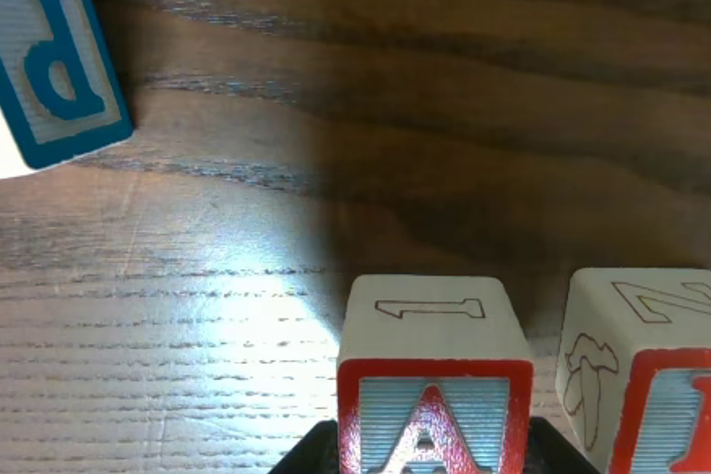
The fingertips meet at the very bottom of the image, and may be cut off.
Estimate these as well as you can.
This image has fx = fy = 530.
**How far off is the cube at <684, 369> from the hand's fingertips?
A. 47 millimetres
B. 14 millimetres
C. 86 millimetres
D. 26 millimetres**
A. 47 millimetres

